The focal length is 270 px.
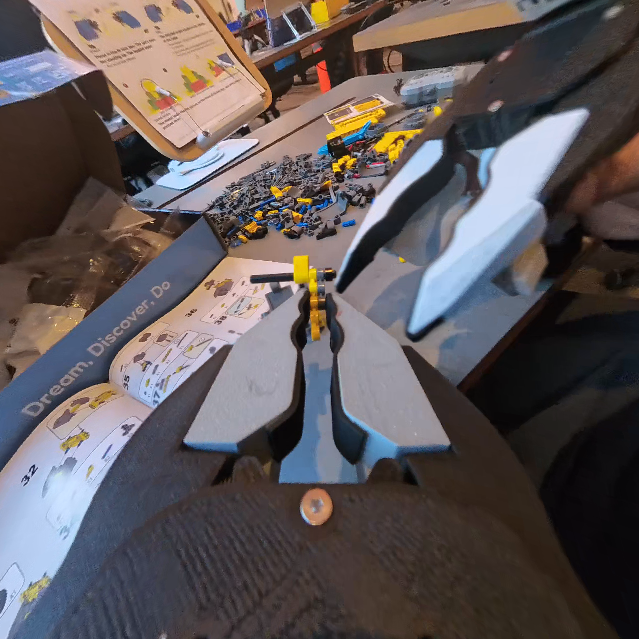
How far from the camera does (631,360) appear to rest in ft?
0.72

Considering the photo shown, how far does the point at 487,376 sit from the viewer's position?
0.29 m

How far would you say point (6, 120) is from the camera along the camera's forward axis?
0.21m

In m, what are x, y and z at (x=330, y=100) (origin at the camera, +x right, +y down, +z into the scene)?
(0.029, -0.566, 0.692)

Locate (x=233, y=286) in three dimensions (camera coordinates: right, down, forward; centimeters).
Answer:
(-9.4, -3.7, 29.4)

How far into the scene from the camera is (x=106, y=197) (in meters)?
0.31

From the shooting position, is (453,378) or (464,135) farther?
(453,378)

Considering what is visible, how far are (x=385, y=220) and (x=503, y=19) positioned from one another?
0.66 m

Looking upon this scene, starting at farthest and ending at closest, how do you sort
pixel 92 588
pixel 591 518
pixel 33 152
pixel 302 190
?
pixel 302 190 → pixel 33 152 → pixel 591 518 → pixel 92 588

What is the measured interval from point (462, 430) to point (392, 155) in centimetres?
40.3

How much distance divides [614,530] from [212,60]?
0.79m

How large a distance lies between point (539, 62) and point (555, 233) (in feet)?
0.28

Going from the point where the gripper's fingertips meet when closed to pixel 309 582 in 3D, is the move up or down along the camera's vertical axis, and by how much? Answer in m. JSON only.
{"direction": "down", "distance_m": 0.056}

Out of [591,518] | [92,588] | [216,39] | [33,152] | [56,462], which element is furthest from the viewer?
[216,39]

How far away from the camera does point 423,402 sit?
7.5cm

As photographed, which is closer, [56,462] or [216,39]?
[56,462]

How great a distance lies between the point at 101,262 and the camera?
0.27 meters

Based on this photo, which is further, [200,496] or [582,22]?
[582,22]

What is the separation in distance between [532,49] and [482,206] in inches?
3.63

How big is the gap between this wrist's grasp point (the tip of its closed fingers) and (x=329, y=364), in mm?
69

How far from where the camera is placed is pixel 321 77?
2975mm

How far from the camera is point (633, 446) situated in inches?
5.90

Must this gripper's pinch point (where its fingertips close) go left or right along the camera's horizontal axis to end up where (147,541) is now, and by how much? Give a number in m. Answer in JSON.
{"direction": "left", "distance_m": 0.029}

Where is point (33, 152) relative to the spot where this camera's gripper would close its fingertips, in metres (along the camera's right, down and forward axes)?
(-0.261, -0.138, 0.093)

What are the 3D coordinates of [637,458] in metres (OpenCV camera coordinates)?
(0.170, 0.074, 0.143)

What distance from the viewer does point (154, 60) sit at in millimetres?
444

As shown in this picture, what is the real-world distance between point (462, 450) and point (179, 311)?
0.28 m
